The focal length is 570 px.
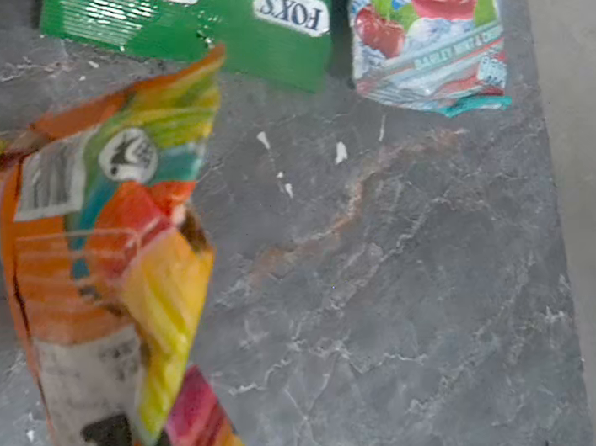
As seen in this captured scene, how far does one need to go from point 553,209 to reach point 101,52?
1.018 ft

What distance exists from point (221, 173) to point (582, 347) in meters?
0.33

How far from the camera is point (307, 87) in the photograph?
276mm

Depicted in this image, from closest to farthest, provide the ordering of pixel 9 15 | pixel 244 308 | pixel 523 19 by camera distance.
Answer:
pixel 9 15, pixel 244 308, pixel 523 19

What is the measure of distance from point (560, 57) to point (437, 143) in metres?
0.18

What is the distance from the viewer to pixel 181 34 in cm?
22.3

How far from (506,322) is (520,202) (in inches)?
2.71

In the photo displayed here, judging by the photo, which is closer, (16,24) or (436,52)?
(16,24)

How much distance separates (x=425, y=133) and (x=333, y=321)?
0.12 metres

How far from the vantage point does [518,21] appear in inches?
16.08

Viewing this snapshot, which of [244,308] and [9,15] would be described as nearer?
[9,15]

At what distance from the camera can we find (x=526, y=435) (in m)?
0.37

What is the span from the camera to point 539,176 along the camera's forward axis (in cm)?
40.6

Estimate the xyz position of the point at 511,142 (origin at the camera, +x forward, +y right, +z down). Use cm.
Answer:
(38.9, 12.3, -4.9)

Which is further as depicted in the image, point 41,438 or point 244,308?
point 244,308

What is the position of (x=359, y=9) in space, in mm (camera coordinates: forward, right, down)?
(266, 27, -93)

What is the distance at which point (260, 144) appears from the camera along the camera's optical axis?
25.9 cm

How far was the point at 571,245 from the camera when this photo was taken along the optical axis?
1.557ft

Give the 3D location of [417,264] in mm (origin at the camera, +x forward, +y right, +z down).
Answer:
(323, 56, 17)

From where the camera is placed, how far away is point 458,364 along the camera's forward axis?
337mm

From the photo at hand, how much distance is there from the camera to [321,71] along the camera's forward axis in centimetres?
27.3

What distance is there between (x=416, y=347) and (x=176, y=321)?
9.58 inches

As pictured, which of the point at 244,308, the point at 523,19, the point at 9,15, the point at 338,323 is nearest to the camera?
the point at 9,15
